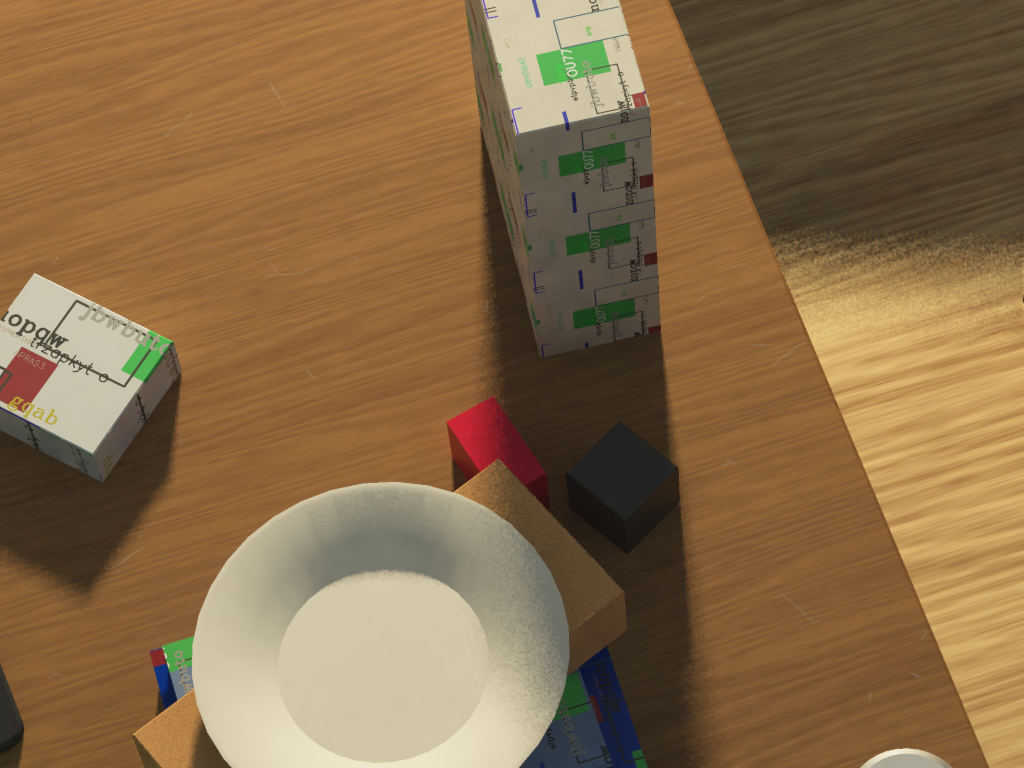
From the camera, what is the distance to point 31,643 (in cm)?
173.0

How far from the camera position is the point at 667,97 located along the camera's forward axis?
1860 mm

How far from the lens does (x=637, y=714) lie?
66.64 inches

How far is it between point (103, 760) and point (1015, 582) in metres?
1.007

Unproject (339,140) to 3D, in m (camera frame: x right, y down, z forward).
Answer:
(-0.090, -0.127, 1.859)

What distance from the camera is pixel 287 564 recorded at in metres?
1.632

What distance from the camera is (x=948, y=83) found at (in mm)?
2745

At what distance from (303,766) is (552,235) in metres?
0.286

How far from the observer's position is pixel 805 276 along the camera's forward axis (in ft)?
8.760

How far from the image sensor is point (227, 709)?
62.80 inches

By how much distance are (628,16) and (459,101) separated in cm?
10.3

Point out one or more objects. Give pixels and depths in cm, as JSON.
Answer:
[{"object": "block", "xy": [623, 487], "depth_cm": 170.8}, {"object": "box", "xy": [570, 165], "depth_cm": 163.9}]

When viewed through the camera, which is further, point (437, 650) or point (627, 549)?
point (627, 549)

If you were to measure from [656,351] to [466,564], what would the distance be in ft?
0.685

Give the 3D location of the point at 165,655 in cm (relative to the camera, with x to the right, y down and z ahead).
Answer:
(-16.3, 12.8, 167.4)

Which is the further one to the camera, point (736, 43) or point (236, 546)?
point (736, 43)

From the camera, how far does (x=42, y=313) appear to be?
5.856 ft

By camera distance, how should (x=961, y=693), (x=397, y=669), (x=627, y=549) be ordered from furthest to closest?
(x=961, y=693)
(x=627, y=549)
(x=397, y=669)
